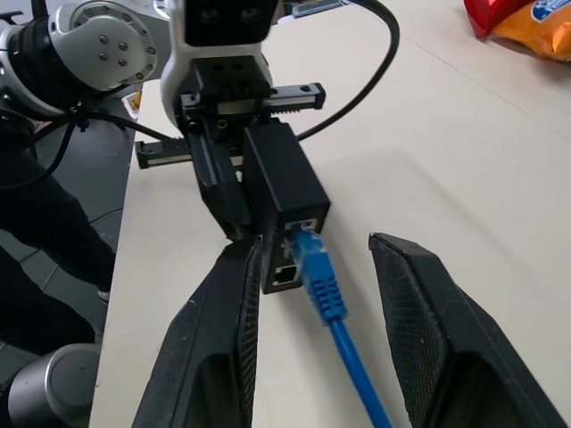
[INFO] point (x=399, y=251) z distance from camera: 3.2 in
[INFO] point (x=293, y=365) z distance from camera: 8.0 in
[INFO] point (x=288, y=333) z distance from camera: 8.6 in
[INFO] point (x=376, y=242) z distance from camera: 3.9 in
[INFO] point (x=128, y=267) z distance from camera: 10.7 in
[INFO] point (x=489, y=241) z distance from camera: 9.4 in
